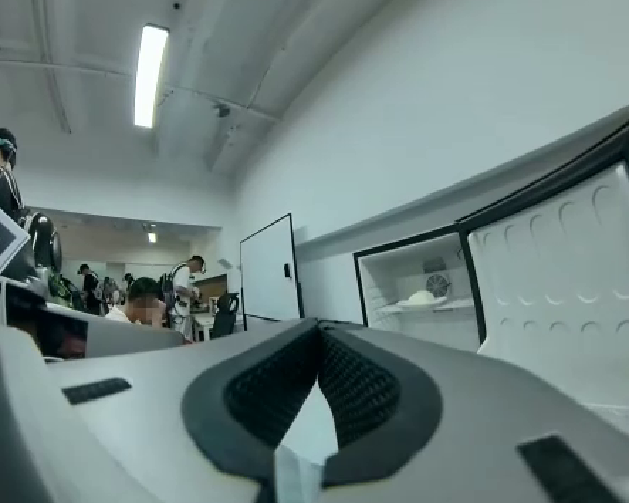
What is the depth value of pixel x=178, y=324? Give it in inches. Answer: 96.4
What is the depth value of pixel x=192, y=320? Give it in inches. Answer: 107.8
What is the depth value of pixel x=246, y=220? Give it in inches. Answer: 114.3
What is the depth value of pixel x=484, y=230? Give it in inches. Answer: 15.2
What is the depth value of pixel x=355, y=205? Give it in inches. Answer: 55.5
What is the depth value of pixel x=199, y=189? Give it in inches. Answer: 122.6
